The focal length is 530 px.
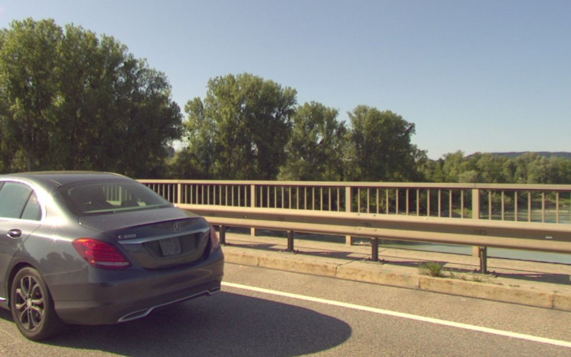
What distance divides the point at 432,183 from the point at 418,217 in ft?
5.13

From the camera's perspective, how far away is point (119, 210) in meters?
4.31

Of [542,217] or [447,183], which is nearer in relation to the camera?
[542,217]

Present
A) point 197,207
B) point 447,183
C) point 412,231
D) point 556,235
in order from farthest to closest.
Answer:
point 447,183 → point 412,231 → point 556,235 → point 197,207

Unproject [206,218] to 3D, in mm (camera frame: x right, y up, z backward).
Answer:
(-664, -325, -4396)

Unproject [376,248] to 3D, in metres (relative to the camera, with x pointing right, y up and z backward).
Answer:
(1.32, -1.02, -8.33)

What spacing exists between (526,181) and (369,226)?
2.13m

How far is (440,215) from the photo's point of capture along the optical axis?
319 inches

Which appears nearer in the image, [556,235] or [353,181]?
[556,235]

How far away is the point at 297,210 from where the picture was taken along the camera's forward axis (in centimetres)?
760

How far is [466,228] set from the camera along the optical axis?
6.50 metres

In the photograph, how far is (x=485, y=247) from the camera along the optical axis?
6685 millimetres

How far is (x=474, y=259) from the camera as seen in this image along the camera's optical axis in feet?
24.8

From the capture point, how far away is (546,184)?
24.2 ft

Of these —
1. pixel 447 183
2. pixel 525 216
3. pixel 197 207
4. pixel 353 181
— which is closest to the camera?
pixel 197 207

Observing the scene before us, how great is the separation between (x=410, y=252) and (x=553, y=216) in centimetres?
182

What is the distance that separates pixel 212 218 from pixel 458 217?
333 centimetres

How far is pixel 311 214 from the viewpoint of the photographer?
7.49 m

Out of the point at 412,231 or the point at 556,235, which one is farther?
the point at 412,231

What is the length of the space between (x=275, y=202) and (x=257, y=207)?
5.62 ft

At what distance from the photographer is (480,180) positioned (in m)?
7.85

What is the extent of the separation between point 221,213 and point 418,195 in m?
4.41

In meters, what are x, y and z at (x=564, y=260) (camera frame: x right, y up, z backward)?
(3.50, -1.01, -7.45)
